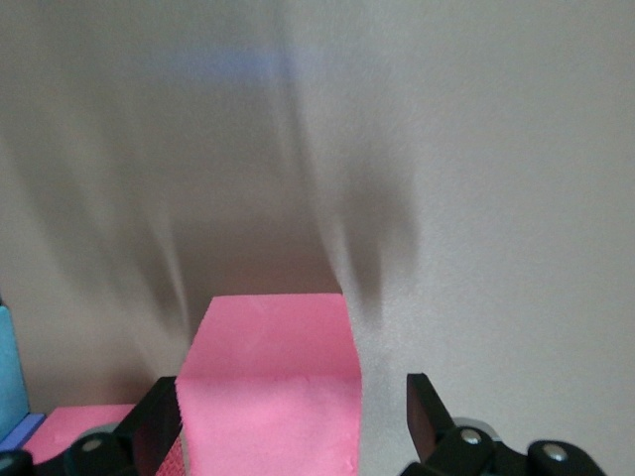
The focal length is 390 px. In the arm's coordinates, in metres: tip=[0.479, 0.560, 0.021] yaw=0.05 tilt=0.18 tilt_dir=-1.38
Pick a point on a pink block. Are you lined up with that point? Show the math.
Pink block: pixel (270, 379)
Spot straight below the gripper: (294, 379)
Error right in the picture: about -0.005 m
Error up in the picture: about 0.030 m
Picture right, in the arm's axes = (cos(yaw), sin(yaw)) = (cos(0.05), sin(0.05)) = (0.999, 0.050)
Picture up, in the arm's axes = (-sin(yaw), cos(yaw)) = (-0.050, 0.999)
Move = error right * picture right + error up * picture up = -0.005 * (0.999, 0.050) + 0.030 * (-0.050, 0.999) = (-0.006, 0.030) m
Target = tip + move = (0.479, 0.560) + (-0.006, 0.030) = (0.473, 0.590) m
Length of the move = sqrt((-0.006)^2 + 0.030^2) = 0.031 m
Lined up (within 0.02 m)? 0.031 >= 0.02, so no
